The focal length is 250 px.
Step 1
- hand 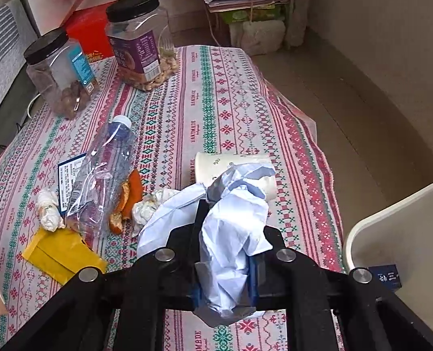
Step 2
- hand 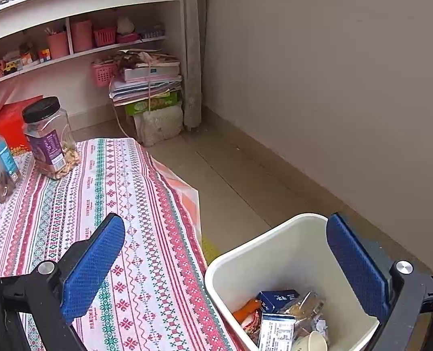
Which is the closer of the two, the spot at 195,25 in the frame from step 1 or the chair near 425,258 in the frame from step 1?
The chair near 425,258 in the frame from step 1
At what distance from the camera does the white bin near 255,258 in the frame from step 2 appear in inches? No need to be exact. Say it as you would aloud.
Fifteen inches
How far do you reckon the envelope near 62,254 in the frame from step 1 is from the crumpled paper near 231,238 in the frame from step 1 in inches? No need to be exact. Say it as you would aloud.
Eleven inches
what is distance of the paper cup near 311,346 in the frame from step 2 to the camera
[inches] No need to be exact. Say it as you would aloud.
Twelve inches
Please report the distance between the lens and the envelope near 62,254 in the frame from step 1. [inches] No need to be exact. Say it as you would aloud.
Ten inches
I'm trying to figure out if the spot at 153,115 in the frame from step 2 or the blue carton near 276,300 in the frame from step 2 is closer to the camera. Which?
The blue carton near 276,300 in the frame from step 2
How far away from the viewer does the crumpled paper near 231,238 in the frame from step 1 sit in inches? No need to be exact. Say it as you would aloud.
Three inches
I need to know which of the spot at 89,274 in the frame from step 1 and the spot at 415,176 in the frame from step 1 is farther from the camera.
The spot at 415,176 in the frame from step 1
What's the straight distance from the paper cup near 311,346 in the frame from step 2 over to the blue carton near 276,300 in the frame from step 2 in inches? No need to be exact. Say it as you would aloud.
Six inches
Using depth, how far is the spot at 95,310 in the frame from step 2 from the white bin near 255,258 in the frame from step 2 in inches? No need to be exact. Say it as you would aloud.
Ten inches
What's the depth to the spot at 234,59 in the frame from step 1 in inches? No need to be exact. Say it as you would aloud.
Nineteen inches
